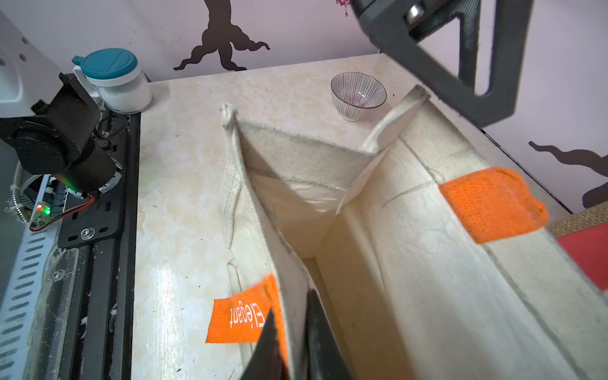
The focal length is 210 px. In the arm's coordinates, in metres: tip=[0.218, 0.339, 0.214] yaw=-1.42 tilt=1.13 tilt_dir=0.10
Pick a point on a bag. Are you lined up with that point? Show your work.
Bag: at (431, 304)
Where the gripper would land if it went straight down: (298, 304)
Offset right in the image ~ 0.095 m
Offset up in the image ~ 0.010 m
Image right, in the arm's axes = (cos(yaw), sin(yaw)) = (cos(-1.42), sin(-1.42)) = (0.150, -0.989)
Image up, in the arm's axes = (-sin(yaw), cos(yaw)) = (0.989, 0.150)
Move = offset right * image right + offset up * image up = 0.095 * (0.150, -0.989) + 0.010 * (0.989, 0.150) = (0.024, -0.092) m
New position = tip + move = (0.218, 0.339) + (0.024, -0.092) = (0.242, 0.247) m
Length of the move = sqrt(0.024**2 + (-0.092)**2) = 0.095 m
Lined up (within 0.02 m)? 0.095 >= 0.02, so no
